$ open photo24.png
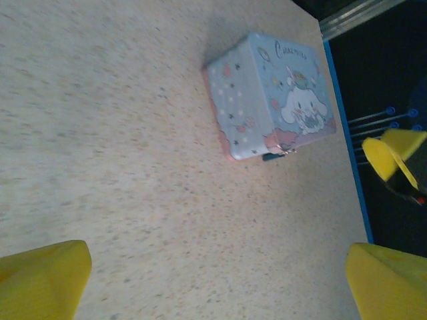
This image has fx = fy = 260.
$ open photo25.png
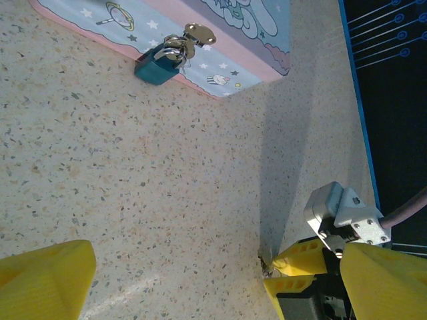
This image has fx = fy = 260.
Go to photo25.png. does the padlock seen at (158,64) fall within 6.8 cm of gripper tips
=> no
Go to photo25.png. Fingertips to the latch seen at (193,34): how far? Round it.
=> Looks like 13 cm.
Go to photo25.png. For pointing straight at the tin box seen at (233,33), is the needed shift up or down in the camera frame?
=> Head up to aim at the tin box seen at (233,33).
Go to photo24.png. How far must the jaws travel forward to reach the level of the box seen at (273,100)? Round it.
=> Looks like 20 cm.
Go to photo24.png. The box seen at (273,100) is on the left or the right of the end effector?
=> For the box seen at (273,100), it's right.
